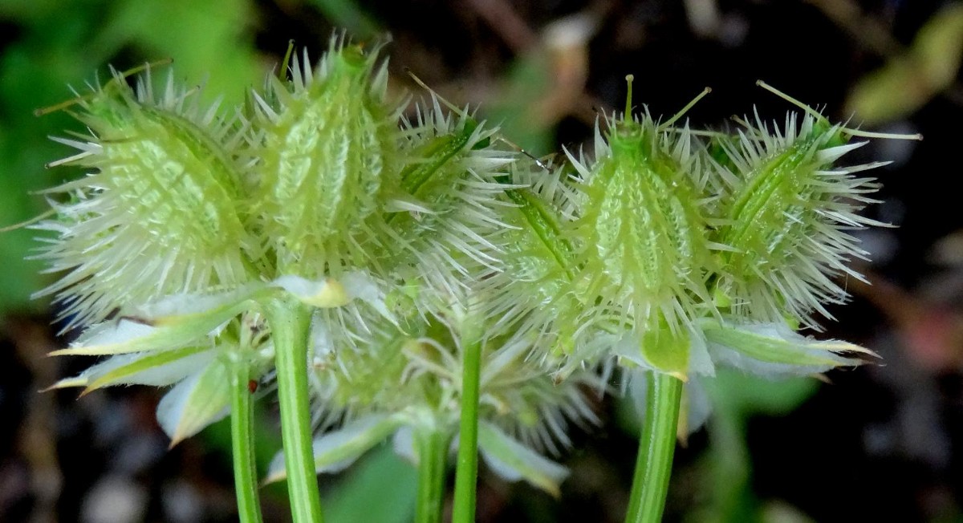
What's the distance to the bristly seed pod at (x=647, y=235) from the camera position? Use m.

0.05

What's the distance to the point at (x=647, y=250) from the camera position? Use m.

0.05

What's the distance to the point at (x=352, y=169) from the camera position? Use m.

0.05

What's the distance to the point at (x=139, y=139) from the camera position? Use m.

0.05

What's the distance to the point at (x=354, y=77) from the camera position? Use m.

0.05

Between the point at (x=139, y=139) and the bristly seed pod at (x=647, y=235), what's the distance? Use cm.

2

